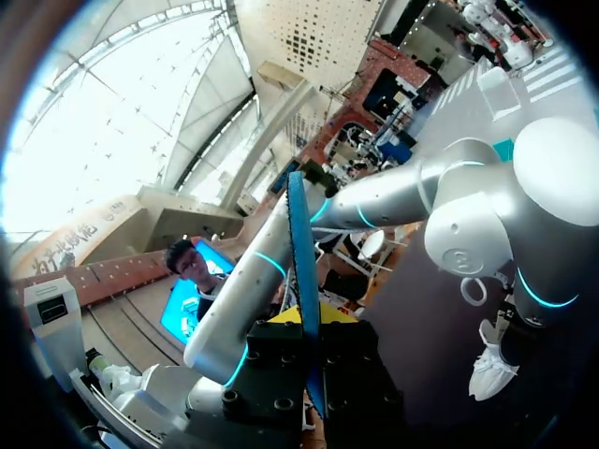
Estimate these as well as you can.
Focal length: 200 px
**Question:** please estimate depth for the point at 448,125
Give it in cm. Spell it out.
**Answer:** two hundred eighty-six centimetres

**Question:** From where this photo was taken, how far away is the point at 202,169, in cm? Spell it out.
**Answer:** six hundred twenty-four centimetres

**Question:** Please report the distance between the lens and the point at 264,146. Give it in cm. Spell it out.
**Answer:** six hundred ninety centimetres

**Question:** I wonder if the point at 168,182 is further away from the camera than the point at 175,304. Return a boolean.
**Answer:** true

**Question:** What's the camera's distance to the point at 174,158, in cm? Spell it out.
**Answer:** four hundred ninety-nine centimetres

